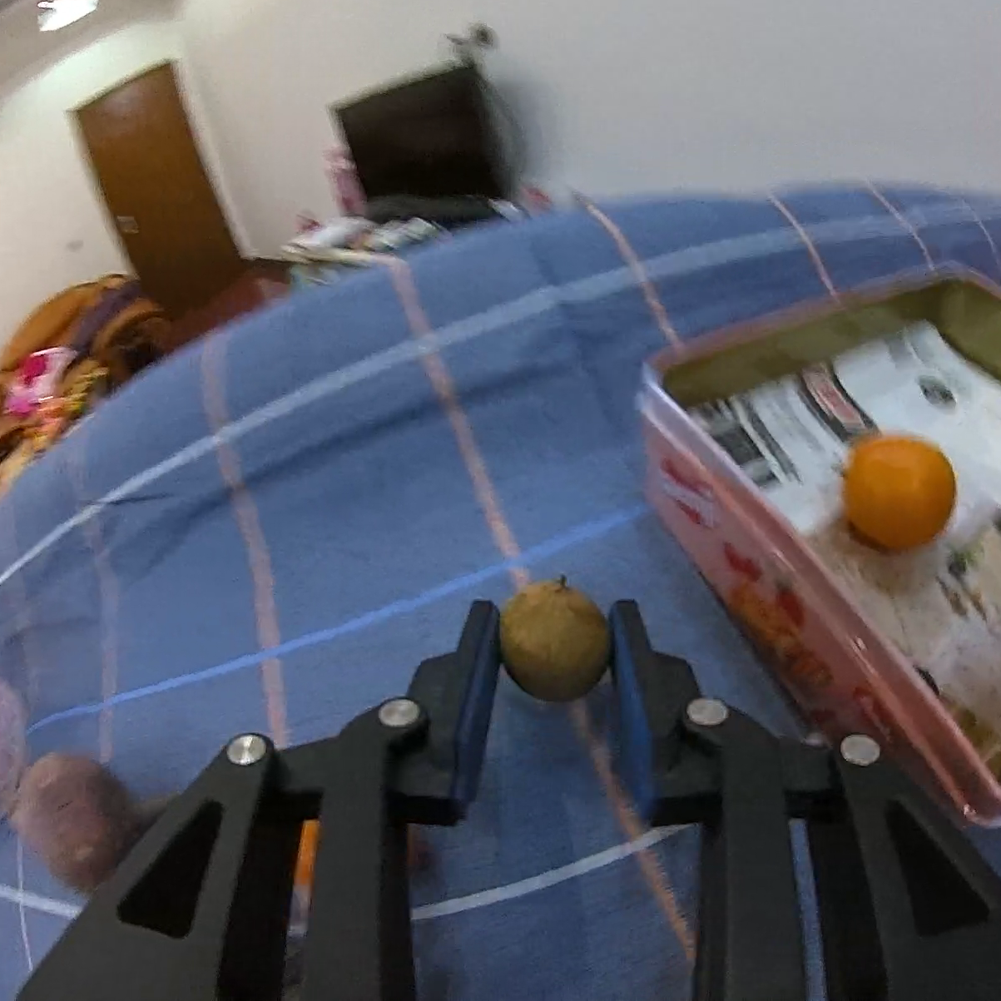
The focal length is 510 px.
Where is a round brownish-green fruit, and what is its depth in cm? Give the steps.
Pixel: (555, 631)
Edges: (544, 581), (564, 700)
Apparent size = sqrt((564 - 544)**2 + (700 - 581)**2) = 121 px
Actual size ~ 2.7 cm
Distance = focal length * actual size / apparent size = 510 * 2.7 / 121 = 11.4 cm
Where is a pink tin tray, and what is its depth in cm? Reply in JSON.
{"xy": [850, 680], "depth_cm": 9.2}
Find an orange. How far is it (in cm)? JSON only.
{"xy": [897, 480], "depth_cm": 12.5}
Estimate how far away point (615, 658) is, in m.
0.108
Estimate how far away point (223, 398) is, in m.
0.176
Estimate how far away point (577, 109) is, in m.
1.057
